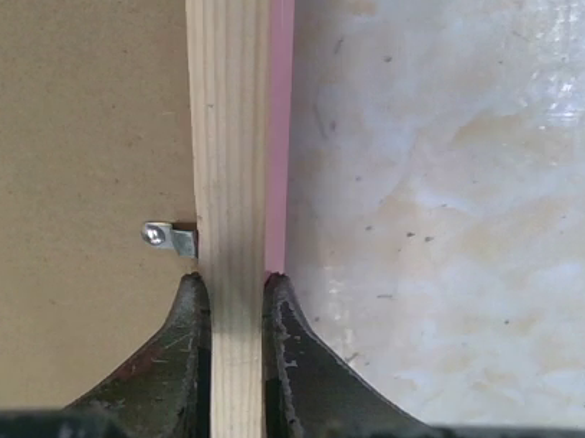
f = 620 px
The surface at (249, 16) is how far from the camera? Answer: 10.4 cm.
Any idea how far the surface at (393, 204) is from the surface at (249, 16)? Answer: 9.8 cm.
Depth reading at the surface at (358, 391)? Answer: 8.1 cm.
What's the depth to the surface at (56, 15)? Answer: 16.1 cm.
